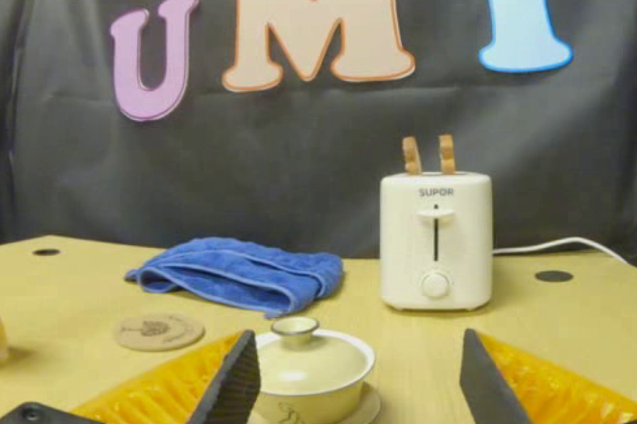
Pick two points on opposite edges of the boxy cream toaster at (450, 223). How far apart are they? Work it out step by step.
Real size ~ 12.3 cm
Edges: (380, 223), (492, 223)
Size in pixels = 492 - 380 = 112 px
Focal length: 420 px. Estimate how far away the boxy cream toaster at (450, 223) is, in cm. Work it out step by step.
Depth = focal length * real size / size in pixels = 420 * 12.3 / 112 = 46.1 cm
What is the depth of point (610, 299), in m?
0.414
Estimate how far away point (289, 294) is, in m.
0.443
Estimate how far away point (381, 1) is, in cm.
72.4
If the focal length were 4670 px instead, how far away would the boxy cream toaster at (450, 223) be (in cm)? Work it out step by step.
Depth = focal length * real size / size in pixels = 4670 * 12.3 / 112 = 512.9 cm
